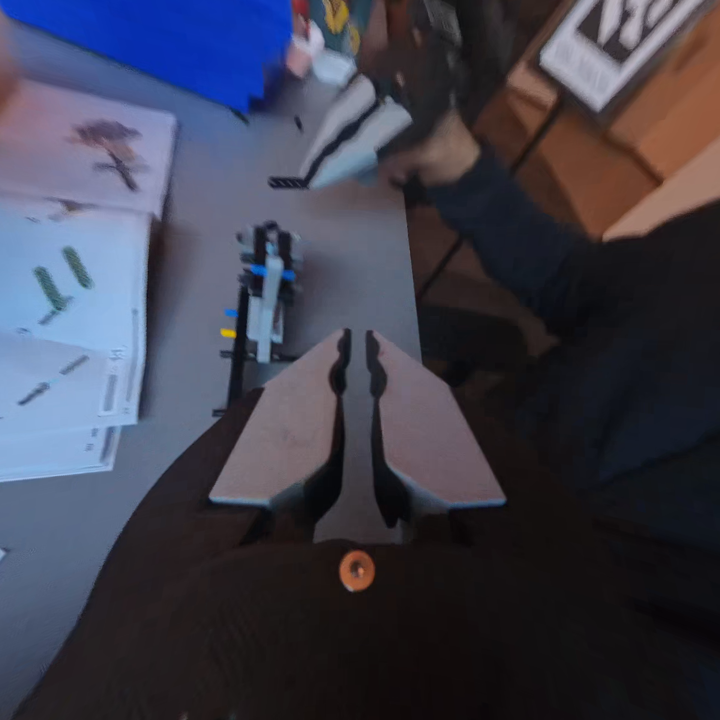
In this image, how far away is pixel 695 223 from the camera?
25.4 cm

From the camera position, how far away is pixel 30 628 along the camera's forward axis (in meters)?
0.129

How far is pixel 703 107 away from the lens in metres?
3.060

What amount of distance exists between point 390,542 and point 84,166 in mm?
391

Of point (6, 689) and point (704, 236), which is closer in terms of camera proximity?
point (6, 689)

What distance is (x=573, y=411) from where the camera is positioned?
0.256m

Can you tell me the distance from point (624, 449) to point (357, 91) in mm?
359

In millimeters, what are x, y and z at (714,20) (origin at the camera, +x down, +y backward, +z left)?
(-3408, -3032, -3555)

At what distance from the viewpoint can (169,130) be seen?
0.326 metres

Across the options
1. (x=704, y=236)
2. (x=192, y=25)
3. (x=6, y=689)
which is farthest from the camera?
(x=192, y=25)

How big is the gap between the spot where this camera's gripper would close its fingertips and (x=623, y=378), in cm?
22.4

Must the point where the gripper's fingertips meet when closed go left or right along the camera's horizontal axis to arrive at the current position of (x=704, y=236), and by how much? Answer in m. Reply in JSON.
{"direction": "right", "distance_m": 0.273}

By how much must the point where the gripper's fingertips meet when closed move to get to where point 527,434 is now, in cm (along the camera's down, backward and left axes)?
(8.4, -12.7, -15.5)

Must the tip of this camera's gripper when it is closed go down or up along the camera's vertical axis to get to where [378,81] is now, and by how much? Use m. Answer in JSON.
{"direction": "up", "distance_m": 0.227}

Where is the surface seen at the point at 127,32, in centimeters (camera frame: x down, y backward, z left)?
(-36.7, -33.8, 26.1)

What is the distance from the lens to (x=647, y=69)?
25.31 inches

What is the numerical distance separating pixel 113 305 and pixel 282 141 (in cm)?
32.7

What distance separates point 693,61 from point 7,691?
5.781 meters

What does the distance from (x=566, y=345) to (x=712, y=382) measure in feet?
0.352

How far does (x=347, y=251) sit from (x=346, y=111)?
11.7 cm

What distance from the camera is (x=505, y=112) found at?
392.2 cm

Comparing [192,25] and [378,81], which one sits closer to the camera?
[378,81]

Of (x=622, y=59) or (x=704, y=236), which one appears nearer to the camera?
(x=704, y=236)

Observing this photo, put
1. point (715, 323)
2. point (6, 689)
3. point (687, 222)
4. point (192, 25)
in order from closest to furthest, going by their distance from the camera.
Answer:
point (6, 689), point (715, 323), point (687, 222), point (192, 25)

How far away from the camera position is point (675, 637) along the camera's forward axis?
170 mm

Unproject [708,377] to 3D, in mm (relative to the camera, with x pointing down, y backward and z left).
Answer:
(12, -198, -228)

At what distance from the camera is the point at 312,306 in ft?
0.885
